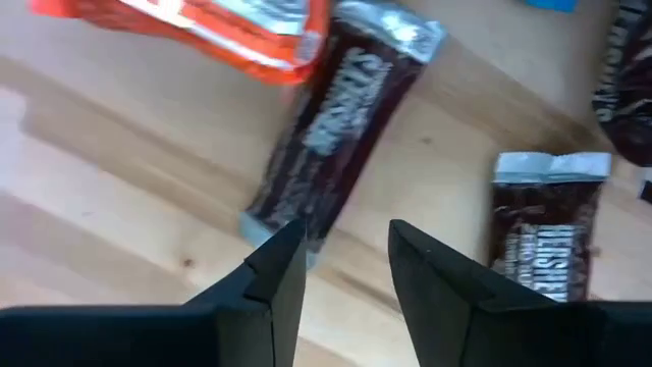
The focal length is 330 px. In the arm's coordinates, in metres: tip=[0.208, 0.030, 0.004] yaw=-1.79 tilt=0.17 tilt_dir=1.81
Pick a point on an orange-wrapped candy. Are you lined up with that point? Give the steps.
Orange-wrapped candy: pixel (263, 35)
Going straight down, the gripper lands at: (358, 219)
Error right in the picture ≈ -0.025 m
Error up in the picture ≈ 0.061 m
Picture right, in the arm's axes = (cos(yaw), sin(yaw)) = (cos(-1.79), sin(-1.79)) = (-0.217, -0.976)
Picture up, in the arm's axes = (-sin(yaw), cos(yaw)) = (0.976, -0.217)
Move = error right * picture right + error up * picture up = -0.025 * (-0.217, -0.976) + 0.061 * (0.976, -0.217) = (0.065, 0.011) m
New position = tip + move = (0.208, 0.030) + (0.065, 0.011) = (0.273, 0.041) m
Length of the move = sqrt(0.065^2 + 0.011^2) = 0.066 m
Lined up (within 0.02 m)? 0.066 >= 0.02, so no
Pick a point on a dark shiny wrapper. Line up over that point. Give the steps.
Dark shiny wrapper: pixel (383, 42)
Going straight down, the gripper lands at: (358, 219)
Error right in the picture ≈ 0.005 m
Error up in the picture ≈ 0.060 m
Picture right, in the arm's axes = (cos(yaw), sin(yaw)) = (cos(-1.79), sin(-1.79)) = (-0.217, -0.976)
Picture up, in the arm's axes = (-sin(yaw), cos(yaw)) = (0.976, -0.217)
Move = error right * picture right + error up * picture up = 0.005 * (-0.217, -0.976) + 0.060 * (0.976, -0.217) = (0.057, -0.018) m
New position = tip + move = (0.208, 0.030) + (0.057, -0.018) = (0.265, 0.012) m
Length of the move = sqrt(0.057^2 + (-0.018)^2) = 0.060 m
Lined up to begin with (within 0.02 m)? 0.060 >= 0.02, so no
